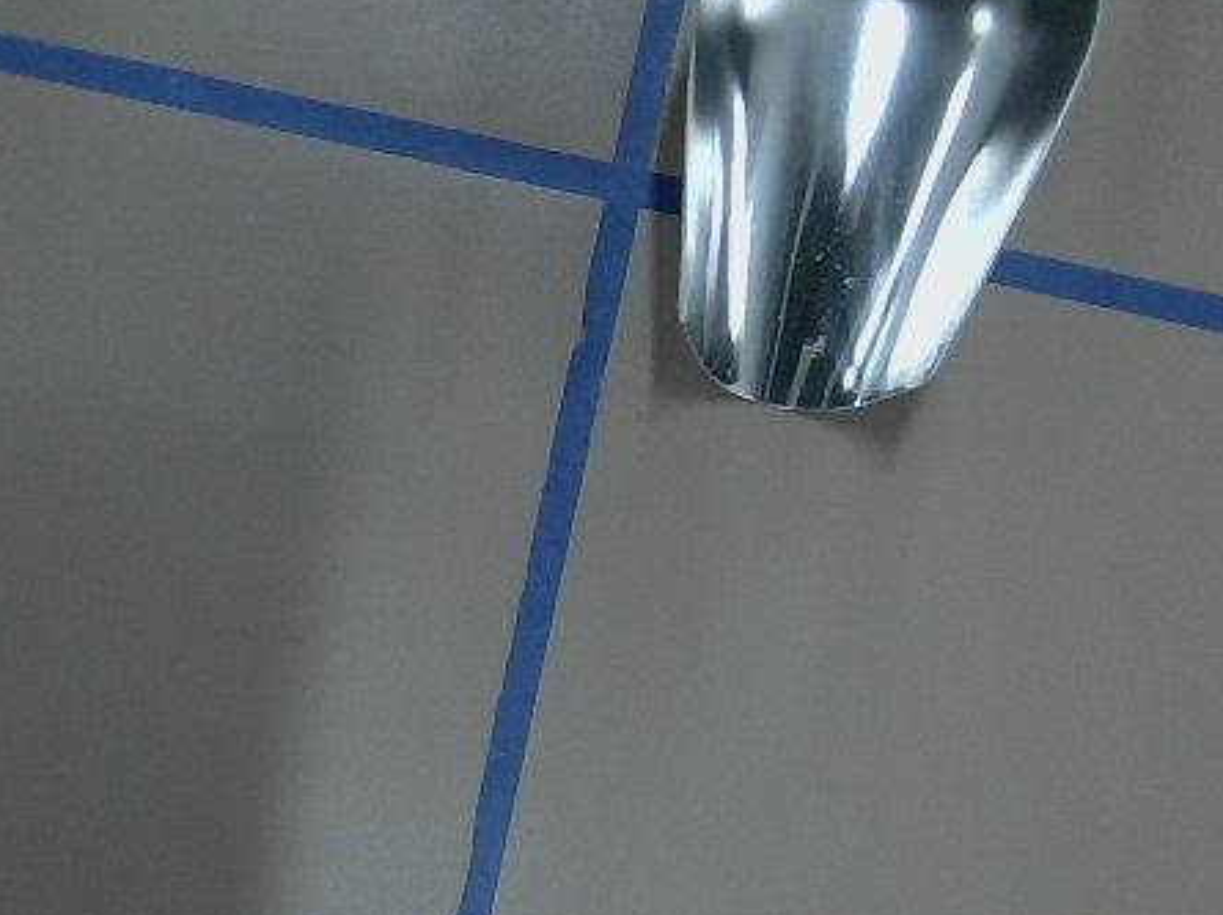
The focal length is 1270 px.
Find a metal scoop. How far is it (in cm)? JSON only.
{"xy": [889, 56], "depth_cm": 31.2}
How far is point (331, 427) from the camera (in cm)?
34.1
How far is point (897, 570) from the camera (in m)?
0.349
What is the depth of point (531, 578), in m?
0.345
